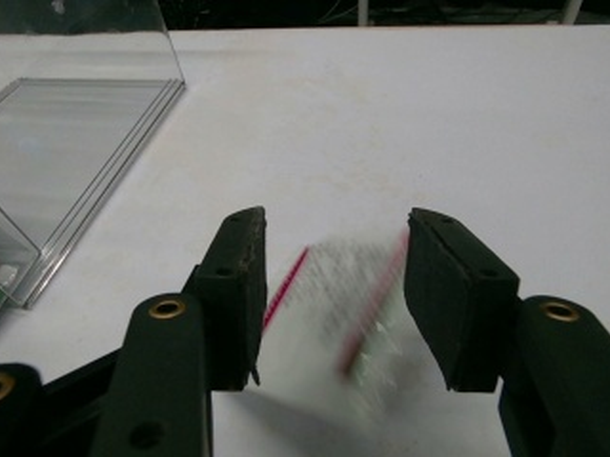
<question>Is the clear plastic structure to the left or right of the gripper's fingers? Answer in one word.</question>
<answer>Left</answer>
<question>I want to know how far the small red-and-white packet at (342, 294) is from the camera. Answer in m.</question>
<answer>0.176 m.</answer>
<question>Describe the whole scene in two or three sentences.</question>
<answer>Two black gripper fingers reach in from the bottom of the view over a white tabletop, with a blurred, see-through packet with pinkish-red lines between them. Clear plastic panels stand at the left side of the table. The area beyond the table's far edge is dark, with a couple of pale upright posts.</answer>
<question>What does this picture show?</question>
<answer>A black two-fingered gripper is positioned around a blurry clear plastic packet with pinkish-red stripes, above a white surface.</answer>
